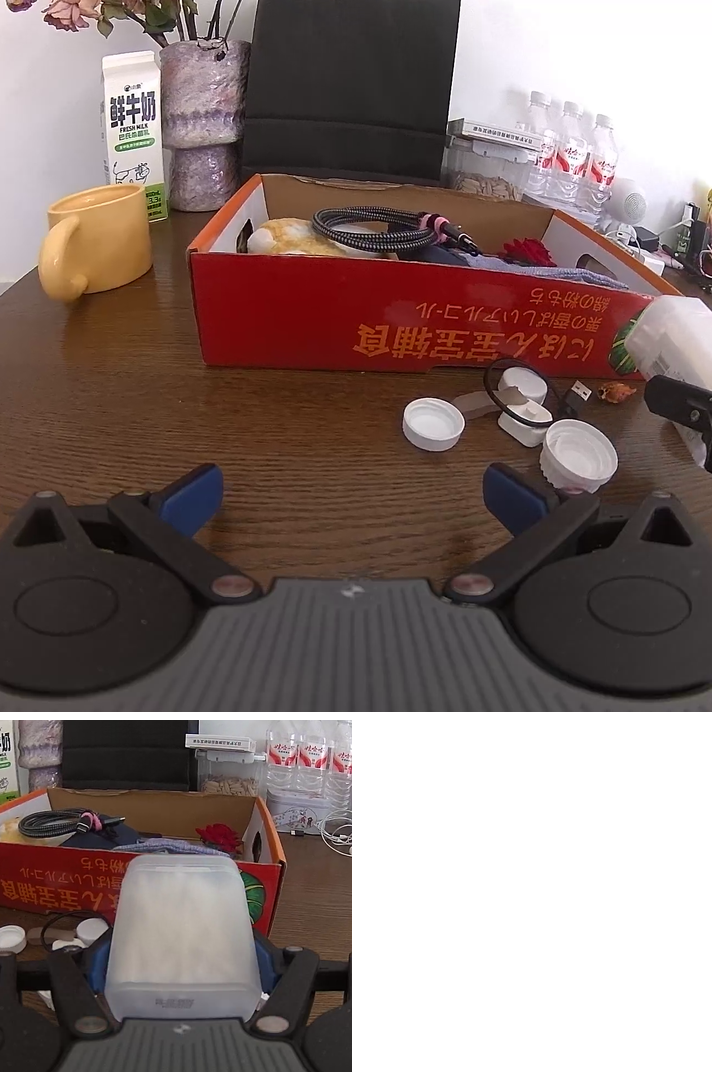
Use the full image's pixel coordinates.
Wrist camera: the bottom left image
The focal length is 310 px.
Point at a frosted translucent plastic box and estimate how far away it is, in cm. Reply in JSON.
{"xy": [183, 927], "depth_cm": 11.4}
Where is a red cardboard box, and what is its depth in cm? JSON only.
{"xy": [25, 877], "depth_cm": 23.8}
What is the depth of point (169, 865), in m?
0.14
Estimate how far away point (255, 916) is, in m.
0.22
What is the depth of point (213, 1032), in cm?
5.4
